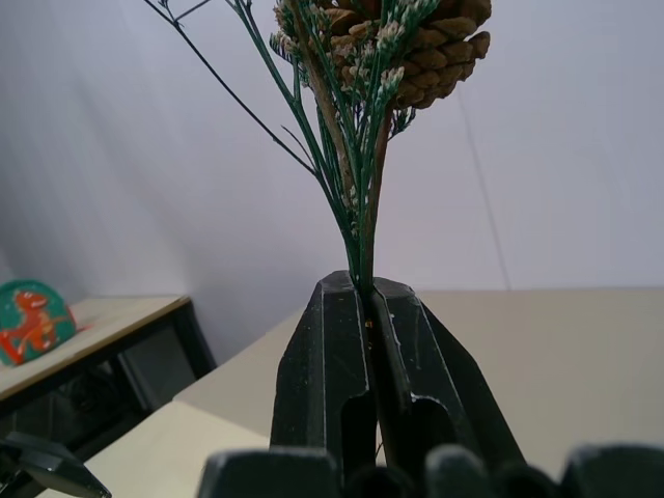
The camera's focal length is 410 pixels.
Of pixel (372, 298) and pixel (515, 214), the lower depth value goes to pixel (372, 298).
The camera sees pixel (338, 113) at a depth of 9.5 centimeters.
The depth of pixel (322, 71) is 9.5 centimeters.
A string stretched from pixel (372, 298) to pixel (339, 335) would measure 1.9 centimeters.
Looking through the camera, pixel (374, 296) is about 8.4 centimeters away.
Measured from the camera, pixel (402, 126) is 10.7 centimeters away.
